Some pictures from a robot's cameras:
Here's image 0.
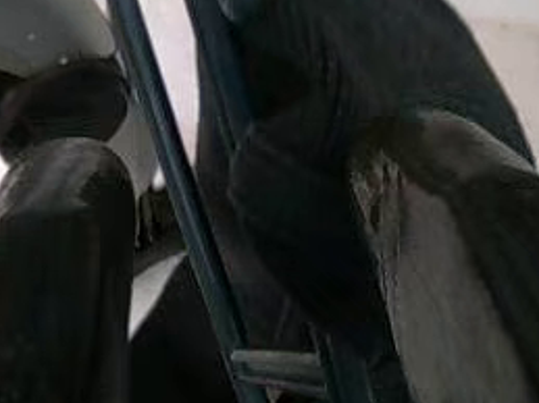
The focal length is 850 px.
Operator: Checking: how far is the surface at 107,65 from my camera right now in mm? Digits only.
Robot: 429
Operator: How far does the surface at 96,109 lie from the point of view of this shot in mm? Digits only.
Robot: 434
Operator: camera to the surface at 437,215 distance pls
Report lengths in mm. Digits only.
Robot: 76
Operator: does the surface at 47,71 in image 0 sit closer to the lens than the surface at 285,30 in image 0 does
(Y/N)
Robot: N.
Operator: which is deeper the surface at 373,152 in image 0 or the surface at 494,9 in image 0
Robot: surface at 494,9 in image 0
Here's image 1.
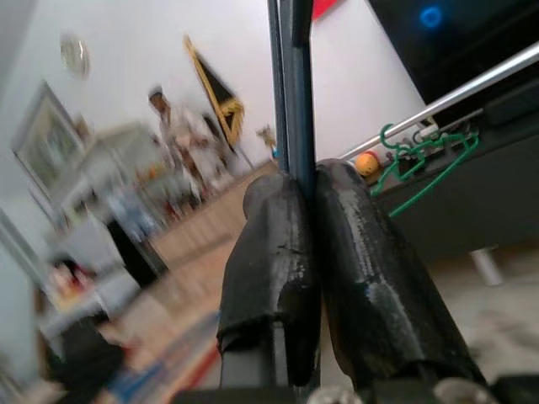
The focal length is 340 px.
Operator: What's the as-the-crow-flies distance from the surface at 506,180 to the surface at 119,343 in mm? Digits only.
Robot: 1016
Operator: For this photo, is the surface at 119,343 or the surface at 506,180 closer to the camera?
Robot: surface at 119,343
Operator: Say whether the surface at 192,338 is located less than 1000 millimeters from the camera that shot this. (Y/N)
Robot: Y.
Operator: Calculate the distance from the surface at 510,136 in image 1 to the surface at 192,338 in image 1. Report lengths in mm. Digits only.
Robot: 885
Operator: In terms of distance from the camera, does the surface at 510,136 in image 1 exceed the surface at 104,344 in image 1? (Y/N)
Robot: Y.
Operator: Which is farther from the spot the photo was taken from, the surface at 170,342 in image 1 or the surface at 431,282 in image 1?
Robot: surface at 170,342 in image 1
